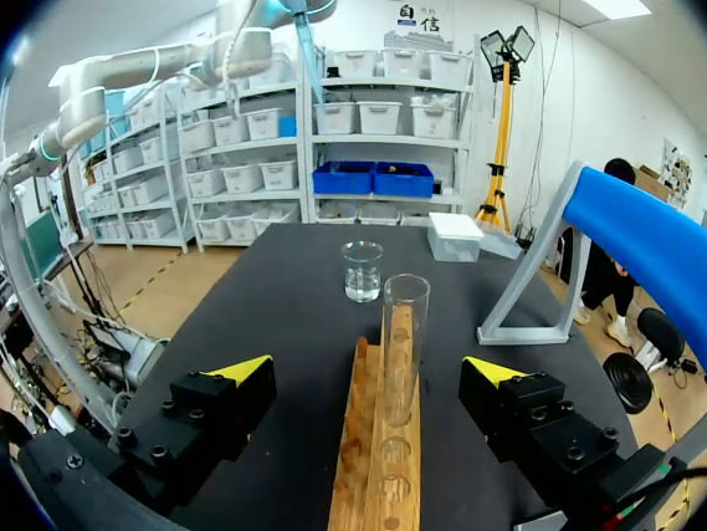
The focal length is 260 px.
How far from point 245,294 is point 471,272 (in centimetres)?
44.4

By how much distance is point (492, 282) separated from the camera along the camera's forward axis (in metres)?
0.464

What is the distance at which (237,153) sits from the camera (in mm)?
2237

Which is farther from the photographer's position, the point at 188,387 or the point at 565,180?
the point at 565,180

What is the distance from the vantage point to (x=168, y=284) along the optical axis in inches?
71.09

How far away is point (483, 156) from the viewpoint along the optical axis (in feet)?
6.534

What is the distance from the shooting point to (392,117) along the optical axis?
1.538 meters

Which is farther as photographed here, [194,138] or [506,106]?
[194,138]

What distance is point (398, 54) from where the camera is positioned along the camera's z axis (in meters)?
1.313

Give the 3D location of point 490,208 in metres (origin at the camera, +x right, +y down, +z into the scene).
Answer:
(0.919, -0.392, 1.574)

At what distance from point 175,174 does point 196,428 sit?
285.4cm

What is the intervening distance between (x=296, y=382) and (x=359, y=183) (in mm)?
1598

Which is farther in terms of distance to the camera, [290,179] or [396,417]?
[290,179]

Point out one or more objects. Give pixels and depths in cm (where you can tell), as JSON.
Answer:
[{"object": "rack", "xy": [375, 476], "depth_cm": 13.1}, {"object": "beaker", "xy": [362, 270]}, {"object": "tube", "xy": [401, 352], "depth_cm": 12.6}]

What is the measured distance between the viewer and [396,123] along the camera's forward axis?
5.112 ft

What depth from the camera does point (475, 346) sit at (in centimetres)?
33.3

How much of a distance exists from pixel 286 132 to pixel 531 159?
7.088 ft

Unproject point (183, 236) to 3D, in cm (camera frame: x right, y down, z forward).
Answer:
(-171.2, -28.8, 222.3)
